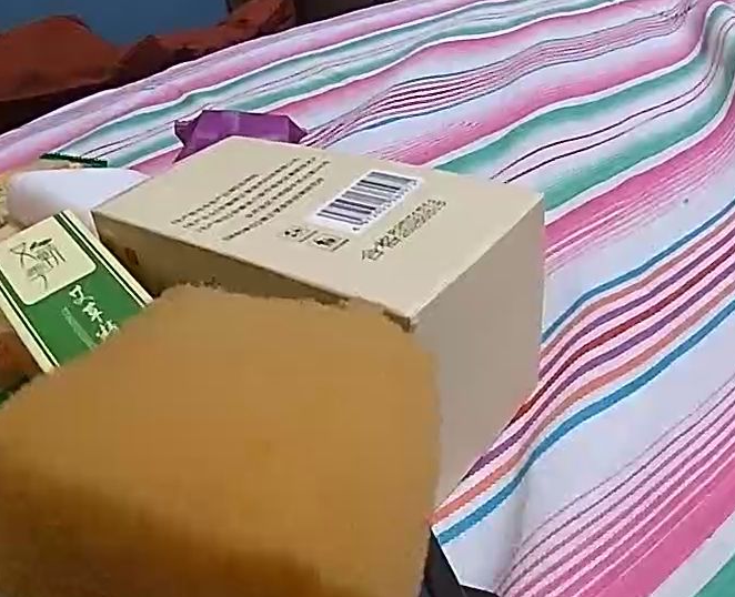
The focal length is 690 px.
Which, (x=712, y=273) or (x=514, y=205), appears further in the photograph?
(x=712, y=273)

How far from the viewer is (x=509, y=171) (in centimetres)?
25.8

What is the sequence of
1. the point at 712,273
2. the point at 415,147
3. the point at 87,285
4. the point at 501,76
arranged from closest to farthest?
the point at 87,285 → the point at 712,273 → the point at 415,147 → the point at 501,76

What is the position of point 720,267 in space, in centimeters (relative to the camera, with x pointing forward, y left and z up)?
(19.2, -11.0, 1.1)

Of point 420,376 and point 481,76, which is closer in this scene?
point 420,376

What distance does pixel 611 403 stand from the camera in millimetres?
154

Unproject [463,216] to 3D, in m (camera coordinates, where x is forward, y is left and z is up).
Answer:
(0.136, -0.019, 0.016)

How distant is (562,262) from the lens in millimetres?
205

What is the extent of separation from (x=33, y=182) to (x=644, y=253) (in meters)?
0.214

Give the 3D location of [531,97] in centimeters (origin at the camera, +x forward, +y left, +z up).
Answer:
(32.1, -8.3, 9.8)

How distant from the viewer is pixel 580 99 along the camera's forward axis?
1.023ft

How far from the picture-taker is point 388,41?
0.419 m

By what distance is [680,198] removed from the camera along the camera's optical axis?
229 millimetres

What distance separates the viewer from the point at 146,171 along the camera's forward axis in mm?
305

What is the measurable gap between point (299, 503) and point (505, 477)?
9.2 cm

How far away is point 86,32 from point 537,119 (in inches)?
16.97

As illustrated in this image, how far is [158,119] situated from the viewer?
1.181 feet

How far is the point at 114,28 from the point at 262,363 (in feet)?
3.172

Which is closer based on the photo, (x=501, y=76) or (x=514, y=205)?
(x=514, y=205)

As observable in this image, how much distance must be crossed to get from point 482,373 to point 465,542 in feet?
0.110

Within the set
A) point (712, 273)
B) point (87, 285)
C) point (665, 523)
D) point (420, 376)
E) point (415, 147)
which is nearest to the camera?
point (420, 376)

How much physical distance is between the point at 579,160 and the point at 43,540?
0.802 feet

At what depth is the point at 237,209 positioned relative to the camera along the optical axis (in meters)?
0.152
